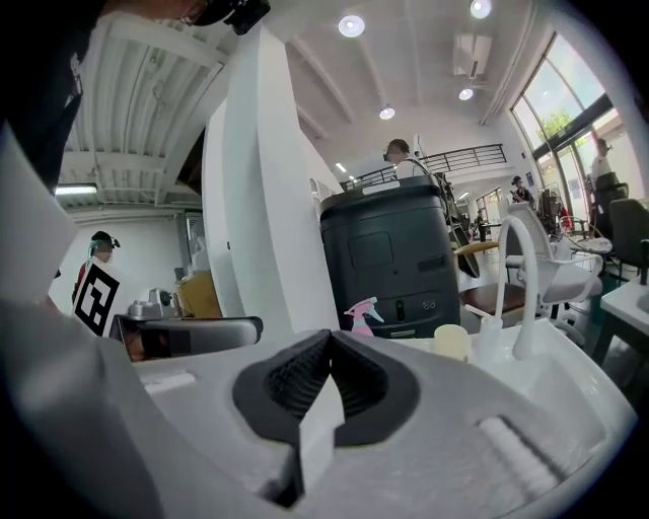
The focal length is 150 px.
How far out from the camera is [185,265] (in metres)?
1.64

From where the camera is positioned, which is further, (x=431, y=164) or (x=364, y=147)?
(x=364, y=147)

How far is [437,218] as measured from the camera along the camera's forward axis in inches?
20.19

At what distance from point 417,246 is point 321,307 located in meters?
0.41

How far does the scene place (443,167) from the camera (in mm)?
3998

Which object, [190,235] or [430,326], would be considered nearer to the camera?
[430,326]

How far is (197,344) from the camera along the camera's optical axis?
0.09 m

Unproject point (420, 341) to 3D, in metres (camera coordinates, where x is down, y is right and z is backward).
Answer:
(0.266, 0.294, -0.402)

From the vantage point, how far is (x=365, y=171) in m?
5.75

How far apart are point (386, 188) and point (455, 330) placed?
0.48 meters

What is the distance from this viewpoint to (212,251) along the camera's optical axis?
3.382ft

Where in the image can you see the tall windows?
[568,95]

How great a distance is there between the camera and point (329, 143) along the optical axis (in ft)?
16.33

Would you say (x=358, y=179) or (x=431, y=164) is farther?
(x=358, y=179)

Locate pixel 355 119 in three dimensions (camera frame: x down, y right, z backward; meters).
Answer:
(-4.538, 0.945, -4.000)

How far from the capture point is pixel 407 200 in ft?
1.71

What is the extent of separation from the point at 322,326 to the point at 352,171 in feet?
22.05

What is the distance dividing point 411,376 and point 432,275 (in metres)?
0.60
